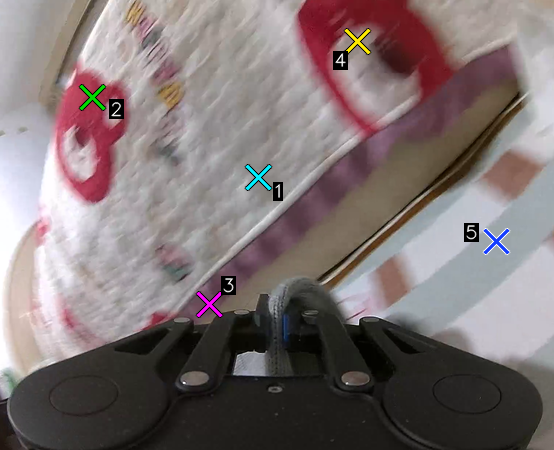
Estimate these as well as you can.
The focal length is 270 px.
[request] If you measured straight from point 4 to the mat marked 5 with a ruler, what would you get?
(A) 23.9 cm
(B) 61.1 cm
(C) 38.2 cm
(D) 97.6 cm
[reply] A
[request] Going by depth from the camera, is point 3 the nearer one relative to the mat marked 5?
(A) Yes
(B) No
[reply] B
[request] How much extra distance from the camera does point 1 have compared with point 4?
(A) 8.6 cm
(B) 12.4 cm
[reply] B
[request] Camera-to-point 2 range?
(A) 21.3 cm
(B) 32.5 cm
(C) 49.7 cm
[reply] B
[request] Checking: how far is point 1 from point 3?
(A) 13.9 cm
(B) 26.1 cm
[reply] B
